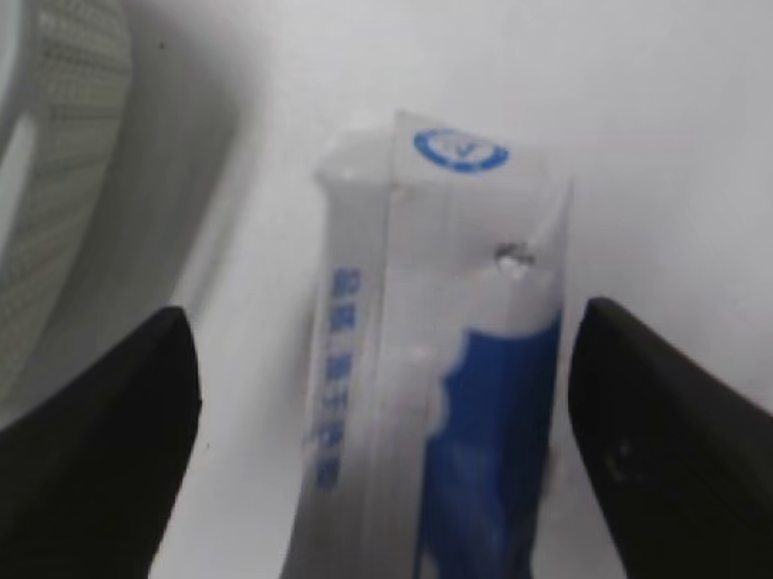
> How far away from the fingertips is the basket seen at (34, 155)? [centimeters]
7.3
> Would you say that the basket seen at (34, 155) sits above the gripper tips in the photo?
yes
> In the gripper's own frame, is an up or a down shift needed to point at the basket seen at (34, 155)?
up
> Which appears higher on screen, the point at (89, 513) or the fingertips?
the fingertips
